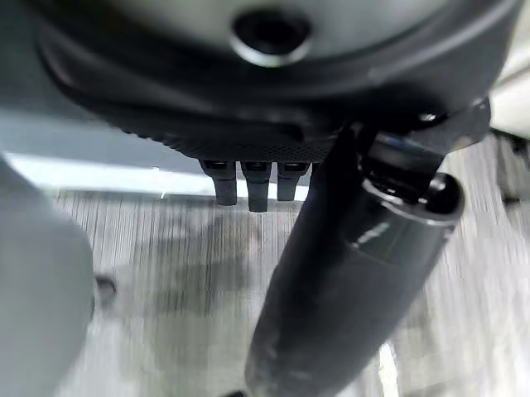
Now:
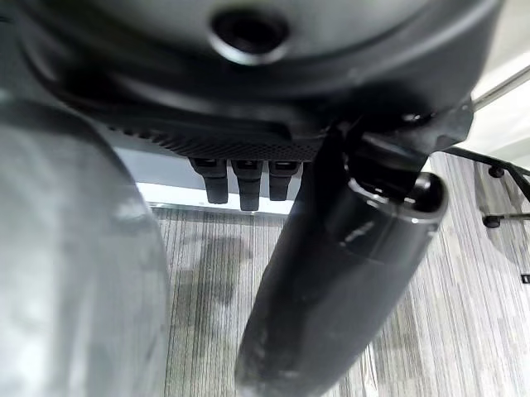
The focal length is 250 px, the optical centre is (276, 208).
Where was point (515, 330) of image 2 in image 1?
[528, 309]
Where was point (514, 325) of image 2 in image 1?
[528, 304]
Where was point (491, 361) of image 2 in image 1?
[503, 339]
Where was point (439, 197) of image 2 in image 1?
on the gripper
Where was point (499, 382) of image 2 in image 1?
[510, 360]
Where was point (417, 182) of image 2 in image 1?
on the gripper
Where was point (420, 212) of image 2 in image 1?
on the gripper
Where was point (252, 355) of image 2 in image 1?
on the gripper
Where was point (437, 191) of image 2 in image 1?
on the gripper
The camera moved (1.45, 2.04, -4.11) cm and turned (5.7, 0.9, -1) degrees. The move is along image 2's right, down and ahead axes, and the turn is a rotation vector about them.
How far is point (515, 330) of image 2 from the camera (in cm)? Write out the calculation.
In image 1: (528, 309)
Lens distortion: small
Corrected for the turn = (528, 309) rotated by (-5.7, -0.9, 1) degrees = (530, 342)
Shift in x = 530 − 515 = 15 px
Pixels from centre = 530 − 276 = 254 px
Depth = (focal length × move right − pixels from centre × move ahead) ÷ shift = (250 × 1.45 − 254 × (-4.11)) ÷ 15 = (362.5 − (-1043.94)) ÷ 15 = 1406.44 ÷ 15 = 93.8 cm
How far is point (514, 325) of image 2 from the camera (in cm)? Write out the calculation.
In image 1: (528, 304)
Lens distortion: small
Corrected for the turn = (528, 304) rotated by (-5.7, -0.9, 1) degrees = (529, 337)
Shift in x = 529 − 514 = 15 px
Pixels from centre = 529 − 276 = 253 px
Depth = (focal length × move right − pixels from centre × move ahead) ÷ shift = (250 × 1.45 − 253 × (-4.11)) ÷ 15 = (362.5 − (-1039.83)) ÷ 15 = 1402.33 ÷ 15 = 93.5 cm
